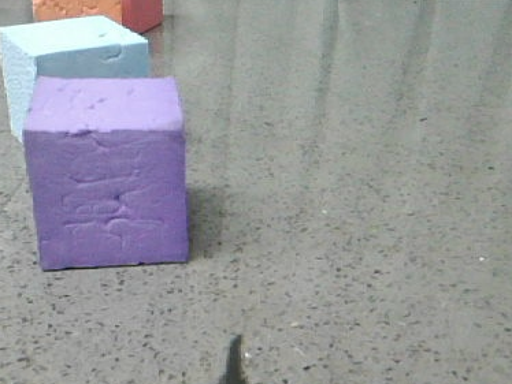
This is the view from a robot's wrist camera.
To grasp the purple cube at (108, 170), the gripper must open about 0.058 m.
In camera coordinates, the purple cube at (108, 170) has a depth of 0.250 m.
